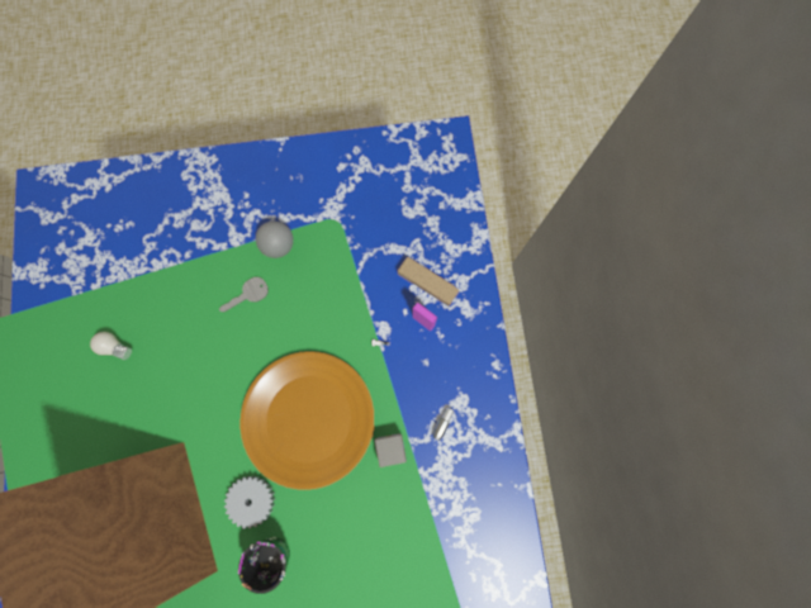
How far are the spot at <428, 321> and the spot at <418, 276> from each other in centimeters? 6.6
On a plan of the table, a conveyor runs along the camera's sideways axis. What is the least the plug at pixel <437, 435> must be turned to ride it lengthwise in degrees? 62
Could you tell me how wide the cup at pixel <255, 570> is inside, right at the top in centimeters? 4.0
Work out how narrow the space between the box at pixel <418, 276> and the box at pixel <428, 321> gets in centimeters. 2.5
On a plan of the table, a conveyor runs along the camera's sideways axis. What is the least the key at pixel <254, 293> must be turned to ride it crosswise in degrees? 61
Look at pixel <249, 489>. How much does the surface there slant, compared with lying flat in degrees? 0
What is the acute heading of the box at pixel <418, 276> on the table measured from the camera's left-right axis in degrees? 34
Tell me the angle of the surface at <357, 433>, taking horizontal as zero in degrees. 19
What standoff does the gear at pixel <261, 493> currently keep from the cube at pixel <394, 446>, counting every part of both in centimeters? 11.5
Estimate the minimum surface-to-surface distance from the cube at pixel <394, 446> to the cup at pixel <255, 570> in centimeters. 11.9
